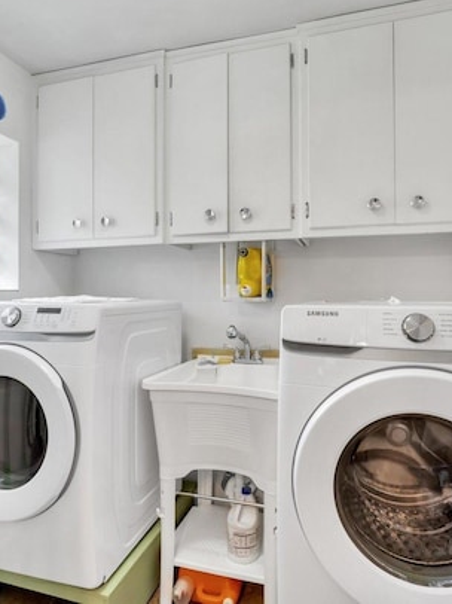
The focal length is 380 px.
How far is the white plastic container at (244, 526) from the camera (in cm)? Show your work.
Endpoints: (238, 479), (237, 563)
Physical size ≈ 30.9 cm
Size in the image = √((238 − 237)² + (563 − 479)²) = 84 px
Distance = focal length × physical size / size in the image = 380 × 30.9 / 84 = 139.8 cm
